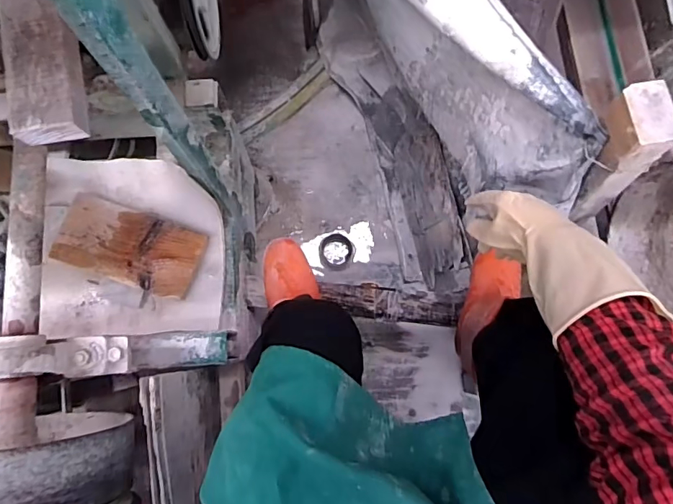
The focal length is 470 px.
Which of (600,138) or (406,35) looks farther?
(406,35)

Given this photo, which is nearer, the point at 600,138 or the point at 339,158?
the point at 600,138

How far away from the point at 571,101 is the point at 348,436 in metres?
0.491

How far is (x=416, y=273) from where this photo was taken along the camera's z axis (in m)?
1.186

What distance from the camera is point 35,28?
50.6 centimetres

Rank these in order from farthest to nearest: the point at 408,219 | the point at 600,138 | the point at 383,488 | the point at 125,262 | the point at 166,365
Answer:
the point at 408,219 > the point at 125,262 > the point at 166,365 > the point at 600,138 > the point at 383,488

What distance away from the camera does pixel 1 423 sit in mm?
525

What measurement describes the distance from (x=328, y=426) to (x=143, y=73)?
15.11 inches

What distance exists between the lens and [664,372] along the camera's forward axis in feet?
1.071

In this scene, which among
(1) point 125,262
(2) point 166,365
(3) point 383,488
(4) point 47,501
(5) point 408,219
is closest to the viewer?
(3) point 383,488

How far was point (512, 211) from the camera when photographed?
1.589ft

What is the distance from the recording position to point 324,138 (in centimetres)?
126.1

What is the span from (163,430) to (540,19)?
872 millimetres

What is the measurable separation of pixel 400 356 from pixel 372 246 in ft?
0.936

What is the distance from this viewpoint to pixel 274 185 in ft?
4.036

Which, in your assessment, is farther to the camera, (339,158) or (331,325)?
(339,158)

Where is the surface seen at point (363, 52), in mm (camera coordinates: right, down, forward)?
(72, -531, 1236)

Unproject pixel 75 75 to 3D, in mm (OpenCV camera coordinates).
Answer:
(-285, -193, 508)

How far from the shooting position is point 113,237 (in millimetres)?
767

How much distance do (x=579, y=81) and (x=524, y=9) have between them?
15.6cm

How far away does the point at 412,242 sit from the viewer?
3.967 feet

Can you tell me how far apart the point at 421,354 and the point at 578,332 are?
2.612ft

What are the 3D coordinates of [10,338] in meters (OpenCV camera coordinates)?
(-0.380, 0.100, 0.542)
